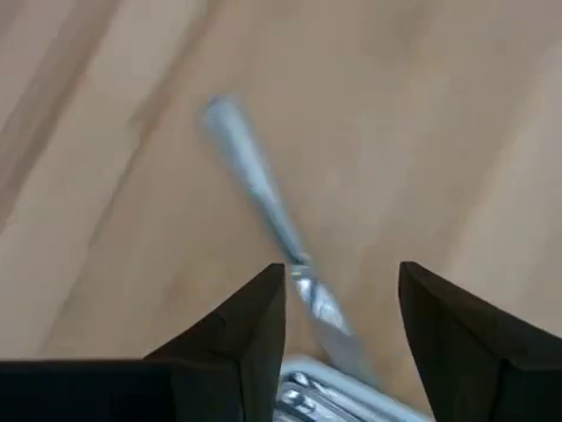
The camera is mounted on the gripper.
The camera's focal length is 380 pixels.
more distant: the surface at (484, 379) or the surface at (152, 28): The surface at (152, 28).
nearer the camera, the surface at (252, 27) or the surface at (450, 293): The surface at (450, 293).
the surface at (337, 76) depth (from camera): 224 mm.
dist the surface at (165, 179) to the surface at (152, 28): 87 mm.
